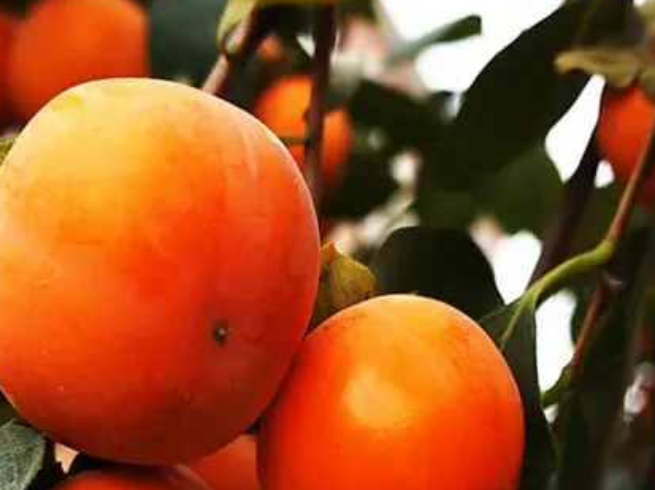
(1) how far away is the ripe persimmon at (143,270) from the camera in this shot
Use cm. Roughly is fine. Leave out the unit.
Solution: 26
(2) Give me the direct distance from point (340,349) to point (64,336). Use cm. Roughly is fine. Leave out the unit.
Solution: 5
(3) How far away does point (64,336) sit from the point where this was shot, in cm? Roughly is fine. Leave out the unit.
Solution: 27
